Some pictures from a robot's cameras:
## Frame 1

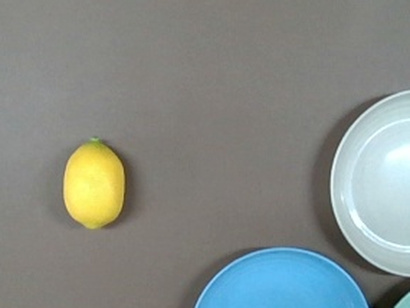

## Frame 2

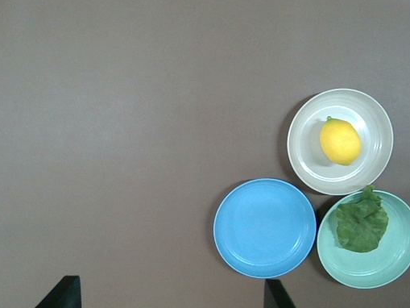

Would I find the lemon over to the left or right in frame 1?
Left
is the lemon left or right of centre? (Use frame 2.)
Right
